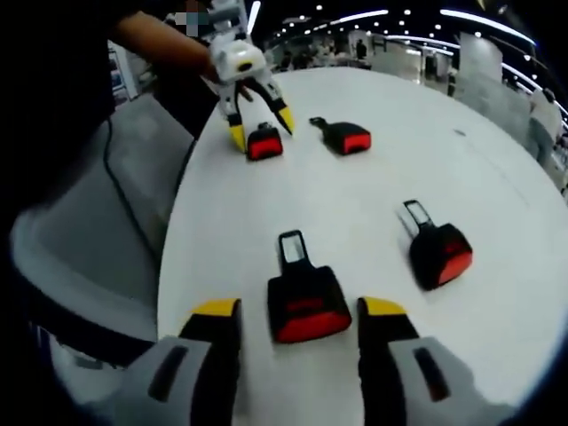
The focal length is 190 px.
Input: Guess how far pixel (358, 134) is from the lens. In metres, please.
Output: Approximately 0.219 metres.
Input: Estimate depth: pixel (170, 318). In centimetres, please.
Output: 12.7 centimetres.
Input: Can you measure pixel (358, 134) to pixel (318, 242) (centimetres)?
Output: It comes to 15.8 centimetres.
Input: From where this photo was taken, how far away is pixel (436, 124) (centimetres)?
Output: Around 31.0 centimetres.
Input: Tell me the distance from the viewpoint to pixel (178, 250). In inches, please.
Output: It's 7.0 inches away.
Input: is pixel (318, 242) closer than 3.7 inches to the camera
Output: no
